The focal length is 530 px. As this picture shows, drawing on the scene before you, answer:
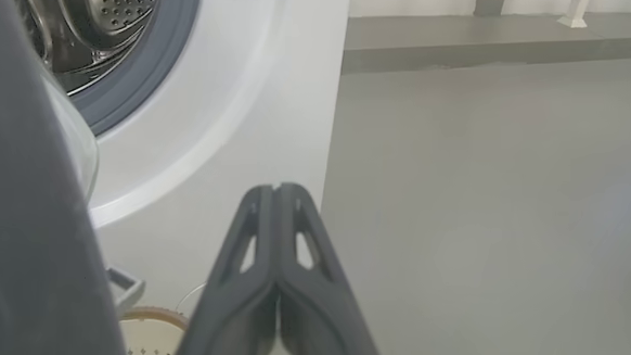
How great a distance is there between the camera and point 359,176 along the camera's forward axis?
3.224 ft

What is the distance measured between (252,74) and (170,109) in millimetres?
76

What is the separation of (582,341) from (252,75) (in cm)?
57.0

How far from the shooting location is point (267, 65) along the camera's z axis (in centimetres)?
44.7

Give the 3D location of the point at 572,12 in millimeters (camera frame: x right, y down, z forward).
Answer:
(775, -494, 1586)

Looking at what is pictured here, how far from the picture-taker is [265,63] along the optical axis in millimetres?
448

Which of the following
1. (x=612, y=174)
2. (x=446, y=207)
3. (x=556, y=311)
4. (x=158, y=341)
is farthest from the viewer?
(x=612, y=174)

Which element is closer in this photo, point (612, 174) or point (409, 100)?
point (612, 174)

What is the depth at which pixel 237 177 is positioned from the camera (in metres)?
0.502

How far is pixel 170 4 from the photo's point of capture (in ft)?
1.317

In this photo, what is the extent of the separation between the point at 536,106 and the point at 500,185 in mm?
391

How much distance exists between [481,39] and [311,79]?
3.773 ft

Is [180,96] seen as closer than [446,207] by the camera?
Yes

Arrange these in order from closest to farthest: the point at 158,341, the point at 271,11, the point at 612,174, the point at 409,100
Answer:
1. the point at 271,11
2. the point at 158,341
3. the point at 612,174
4. the point at 409,100

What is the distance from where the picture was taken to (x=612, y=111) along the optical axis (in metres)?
1.333

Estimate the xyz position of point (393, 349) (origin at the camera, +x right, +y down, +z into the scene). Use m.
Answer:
(0.093, 0.206, 0.689)

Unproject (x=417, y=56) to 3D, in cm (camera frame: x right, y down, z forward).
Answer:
(27.2, -31.9, 140.7)

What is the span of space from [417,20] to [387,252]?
97.5cm

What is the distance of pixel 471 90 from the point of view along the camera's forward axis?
4.423 ft

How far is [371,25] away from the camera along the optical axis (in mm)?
1491

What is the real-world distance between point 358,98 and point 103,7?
2.349 feet

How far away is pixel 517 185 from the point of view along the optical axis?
1.016 m

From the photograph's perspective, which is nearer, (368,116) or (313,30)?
(313,30)
